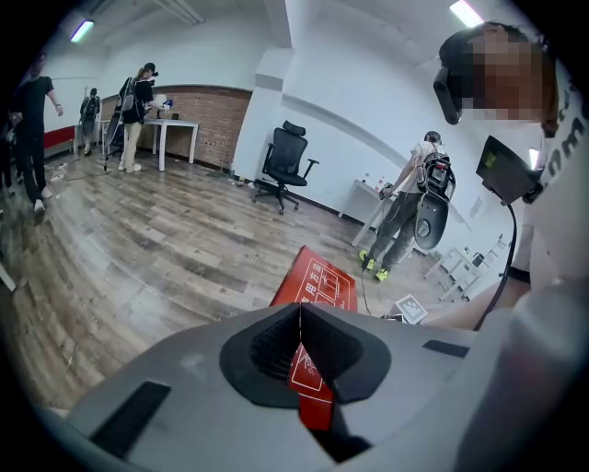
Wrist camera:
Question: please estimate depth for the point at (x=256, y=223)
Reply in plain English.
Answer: Seen from the camera, the point at (x=256, y=223) lies at a depth of 1363 mm.

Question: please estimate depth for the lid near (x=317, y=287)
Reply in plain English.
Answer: Seen from the camera, the lid near (x=317, y=287) lies at a depth of 293 mm.

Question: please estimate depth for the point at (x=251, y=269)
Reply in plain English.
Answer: Seen from the camera, the point at (x=251, y=269) lies at a depth of 908 mm.

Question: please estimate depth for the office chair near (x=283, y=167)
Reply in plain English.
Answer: Seen from the camera, the office chair near (x=283, y=167) lies at a depth of 1928 mm.

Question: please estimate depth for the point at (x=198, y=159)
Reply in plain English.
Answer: Seen from the camera, the point at (x=198, y=159) lies at a depth of 2057 mm.

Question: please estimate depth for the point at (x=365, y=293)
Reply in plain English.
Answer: Seen from the camera, the point at (x=365, y=293) lies at a depth of 1144 mm.

